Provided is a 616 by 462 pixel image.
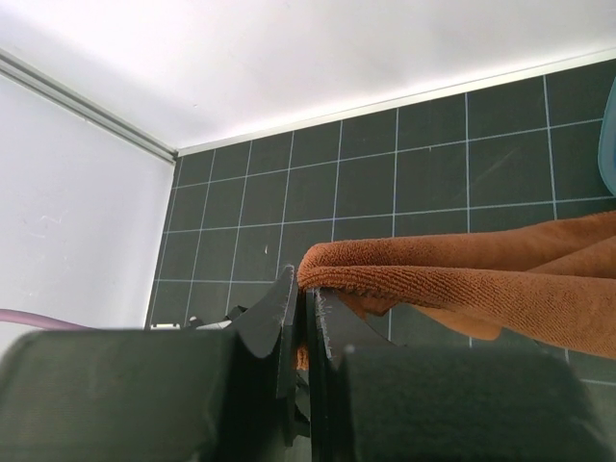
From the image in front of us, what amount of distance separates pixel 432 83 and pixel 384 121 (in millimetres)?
95

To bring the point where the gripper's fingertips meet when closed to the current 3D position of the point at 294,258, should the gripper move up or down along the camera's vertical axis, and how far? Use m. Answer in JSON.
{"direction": "down", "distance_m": 0.030}

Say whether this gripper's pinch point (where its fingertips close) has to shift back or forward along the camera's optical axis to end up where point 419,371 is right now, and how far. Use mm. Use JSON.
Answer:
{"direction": "back", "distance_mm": 117}

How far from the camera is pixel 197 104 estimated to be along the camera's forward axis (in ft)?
2.403

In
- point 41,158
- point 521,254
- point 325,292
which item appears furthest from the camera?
point 41,158

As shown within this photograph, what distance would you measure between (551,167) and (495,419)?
0.564 meters

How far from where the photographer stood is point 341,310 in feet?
0.318

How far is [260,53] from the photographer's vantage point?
1.915 ft

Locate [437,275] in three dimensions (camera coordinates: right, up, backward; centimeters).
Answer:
(4.5, -1.6, -13.2)

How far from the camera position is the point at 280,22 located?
1.714 ft

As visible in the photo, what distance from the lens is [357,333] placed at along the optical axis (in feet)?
0.267

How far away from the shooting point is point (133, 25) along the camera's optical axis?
55.3 cm

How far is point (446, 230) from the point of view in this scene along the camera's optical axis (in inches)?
21.28

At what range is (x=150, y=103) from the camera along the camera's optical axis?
74.5cm

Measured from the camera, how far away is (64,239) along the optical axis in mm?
724

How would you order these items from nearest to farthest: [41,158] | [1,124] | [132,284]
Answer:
[1,124]
[41,158]
[132,284]

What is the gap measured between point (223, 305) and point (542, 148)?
574 mm

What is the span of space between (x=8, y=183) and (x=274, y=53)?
0.511 m

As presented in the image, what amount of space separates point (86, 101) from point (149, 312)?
0.449m

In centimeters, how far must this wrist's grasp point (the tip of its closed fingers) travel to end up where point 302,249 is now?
50.4

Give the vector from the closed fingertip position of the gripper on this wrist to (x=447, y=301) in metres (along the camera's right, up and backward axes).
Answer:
(0.052, -0.007, 0.016)

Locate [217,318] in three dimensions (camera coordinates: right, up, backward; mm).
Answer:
(-173, -164, -705)

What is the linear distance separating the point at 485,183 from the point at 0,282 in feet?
2.612

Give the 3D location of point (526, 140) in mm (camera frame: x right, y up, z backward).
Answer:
(302, 126, -518)

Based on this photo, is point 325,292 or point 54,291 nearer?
point 325,292

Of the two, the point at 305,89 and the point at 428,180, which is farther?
the point at 305,89

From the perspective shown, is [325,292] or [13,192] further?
[13,192]
